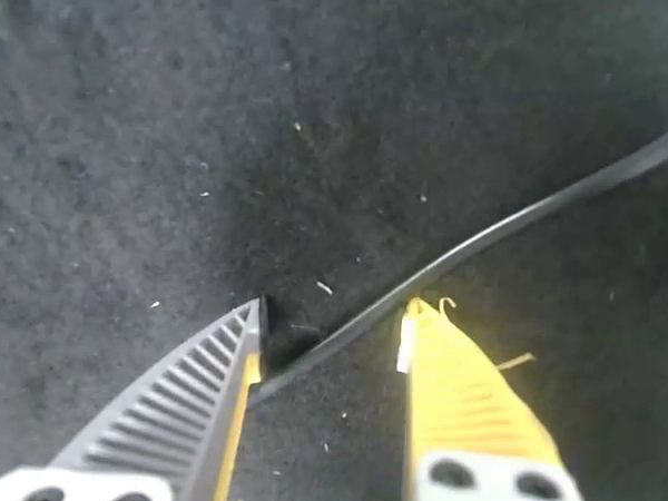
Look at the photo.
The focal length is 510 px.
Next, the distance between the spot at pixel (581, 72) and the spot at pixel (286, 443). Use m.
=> The actual distance between the spot at pixel (581, 72) and the spot at pixel (286, 443) is close to 0.111m.
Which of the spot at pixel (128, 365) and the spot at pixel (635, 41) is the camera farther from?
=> Comparing how far the spot at pixel (128, 365) and the spot at pixel (635, 41) are from the camera, the farther is the spot at pixel (128, 365).
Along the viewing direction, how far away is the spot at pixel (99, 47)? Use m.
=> The spot at pixel (99, 47) is at a depth of 0.096m.
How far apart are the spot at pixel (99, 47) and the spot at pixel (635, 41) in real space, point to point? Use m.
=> Measured point to point, the spot at pixel (99, 47) and the spot at pixel (635, 41) are 0.106m apart.
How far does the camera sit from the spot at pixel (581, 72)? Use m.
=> As far as I can tell, the spot at pixel (581, 72) is 0.104m from the camera.
